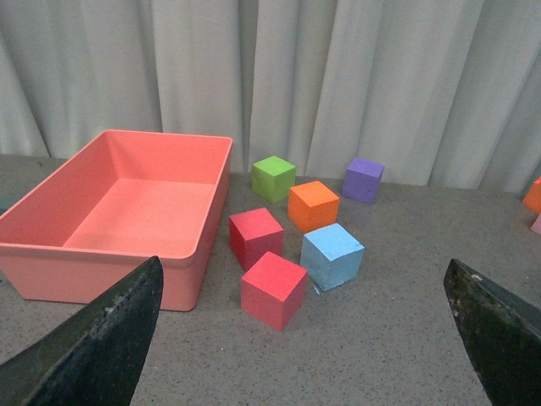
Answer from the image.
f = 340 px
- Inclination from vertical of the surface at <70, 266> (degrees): 6 degrees
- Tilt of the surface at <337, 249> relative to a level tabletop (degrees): 2 degrees
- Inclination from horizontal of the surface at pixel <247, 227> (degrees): 1 degree
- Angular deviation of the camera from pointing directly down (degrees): 57 degrees
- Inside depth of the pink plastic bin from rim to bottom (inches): 4.0 inches
